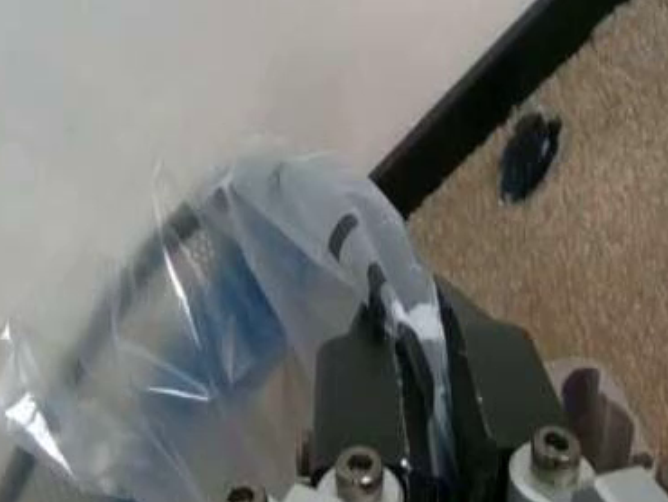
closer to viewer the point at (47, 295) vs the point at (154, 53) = the point at (154, 53)
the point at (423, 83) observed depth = 46 cm
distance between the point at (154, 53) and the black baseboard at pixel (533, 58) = 28 cm
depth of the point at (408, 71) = 45 cm
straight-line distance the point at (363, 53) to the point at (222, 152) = 12 cm
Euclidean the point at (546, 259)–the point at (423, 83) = 14 cm
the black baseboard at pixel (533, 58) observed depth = 45 cm
